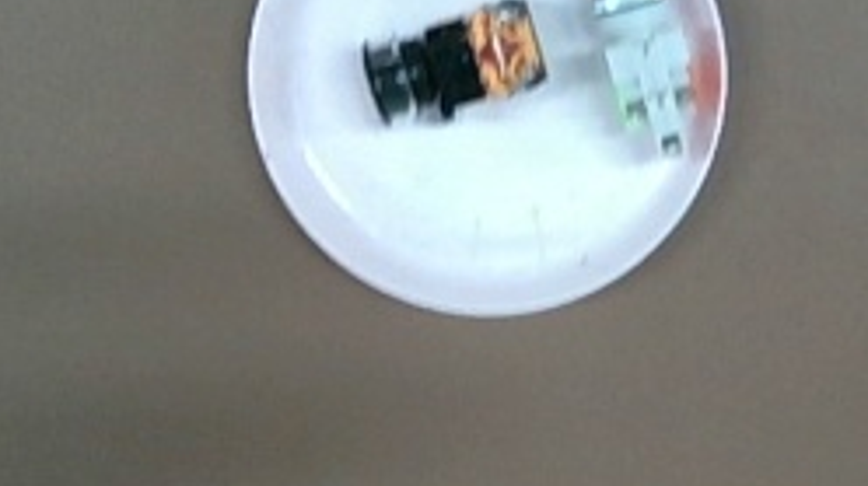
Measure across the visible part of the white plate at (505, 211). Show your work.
True size: about 18.5 cm
Edges: (250, 73), (722, 73)
Apparent size = 722 - 250 = 472 px
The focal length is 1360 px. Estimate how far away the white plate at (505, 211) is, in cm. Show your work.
Distance = focal length * true size / apparent size = 1360 * 18.5 / 472 = 53.3 cm
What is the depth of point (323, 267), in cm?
55.1
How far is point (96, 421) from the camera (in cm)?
55.9
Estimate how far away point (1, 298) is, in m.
0.553
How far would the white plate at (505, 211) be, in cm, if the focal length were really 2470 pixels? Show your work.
Distance = focal length * true size / apparent size = 2470 * 18.5 / 472 = 96.8 cm
